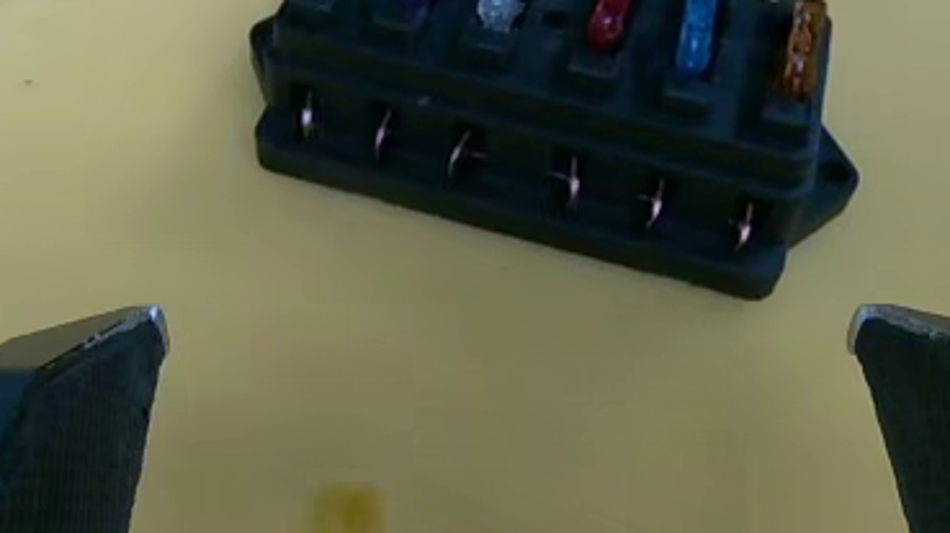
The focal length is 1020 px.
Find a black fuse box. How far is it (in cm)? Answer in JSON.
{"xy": [611, 109], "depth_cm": 15.8}
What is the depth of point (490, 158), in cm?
17.1
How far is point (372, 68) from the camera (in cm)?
16.7
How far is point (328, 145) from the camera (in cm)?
17.7
